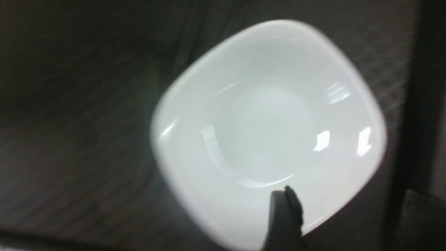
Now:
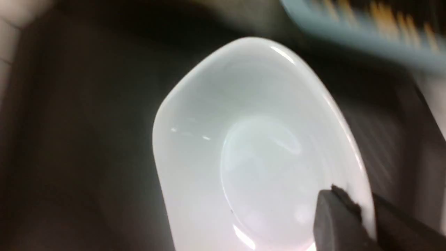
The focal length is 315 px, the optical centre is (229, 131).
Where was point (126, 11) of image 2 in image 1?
out of view
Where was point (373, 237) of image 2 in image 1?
on the gripper
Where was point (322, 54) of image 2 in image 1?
out of view
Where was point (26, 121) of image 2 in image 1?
out of view
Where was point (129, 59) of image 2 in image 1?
out of view
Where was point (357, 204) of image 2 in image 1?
on the gripper
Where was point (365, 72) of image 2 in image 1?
out of view
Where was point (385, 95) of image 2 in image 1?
out of view
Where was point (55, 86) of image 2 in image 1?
out of view
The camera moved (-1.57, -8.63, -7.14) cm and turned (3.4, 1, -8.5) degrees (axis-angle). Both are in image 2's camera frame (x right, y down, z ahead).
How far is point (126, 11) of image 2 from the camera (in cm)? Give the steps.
Same point in image 1: out of view, so can't triangulate
Estimated depth ≈ 34.0 cm
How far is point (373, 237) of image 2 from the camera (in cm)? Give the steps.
Same point in image 1: it moves with the camera, so can't triangulate
Estimated depth ≈ 9.1 cm
